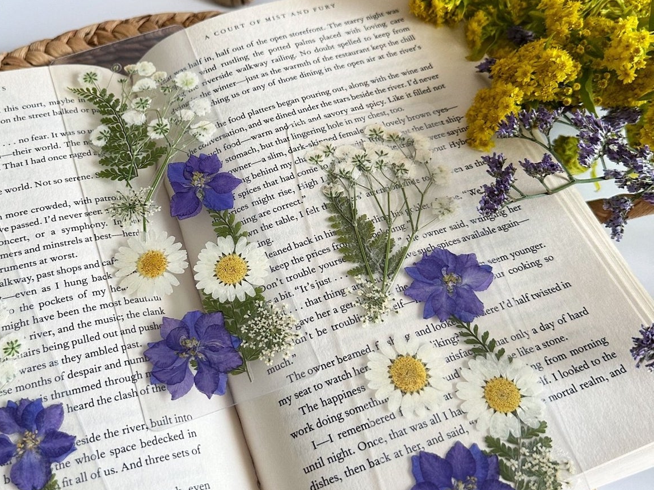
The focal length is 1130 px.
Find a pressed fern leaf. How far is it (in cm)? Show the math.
Location: (119, 138)
Opposite edges: (91, 86), (137, 175)
Size in the image = √((137 - 91)² + (175 - 86)²) = 100 px
Physical size ≈ 3.5 cm
Distance from the camera = focal length × physical size / size in the image = 1130 × 3.5 / 100 = 39.5 cm
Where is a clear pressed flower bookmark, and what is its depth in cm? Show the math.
Location: (178, 235)
Opposite edges: (113, 45), (237, 402)
Size in the image = √((237 - 113)² + (402 - 45)²) = 378 px
Physical size ≈ 12.5 cm
Distance from the camera = focal length × physical size / size in the image = 1130 × 12.5 / 378 = 37.4 cm
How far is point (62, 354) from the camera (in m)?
0.350
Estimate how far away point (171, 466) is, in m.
0.337
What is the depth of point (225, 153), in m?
0.389
